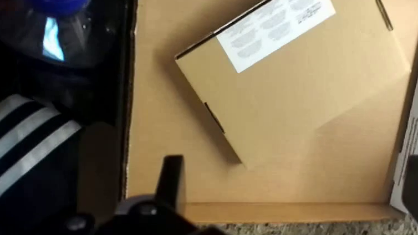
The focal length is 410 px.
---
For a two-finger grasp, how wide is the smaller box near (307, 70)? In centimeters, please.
The true width of the smaller box near (307, 70) is 22.0 centimeters.
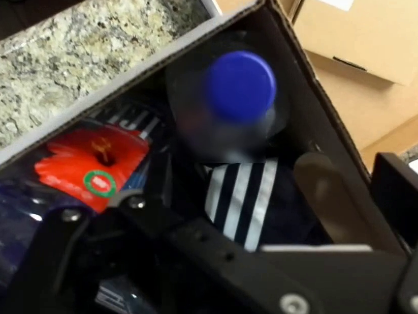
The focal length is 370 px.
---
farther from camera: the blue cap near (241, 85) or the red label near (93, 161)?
Between the blue cap near (241, 85) and the red label near (93, 161), the greater distance from the camera belongs to the red label.
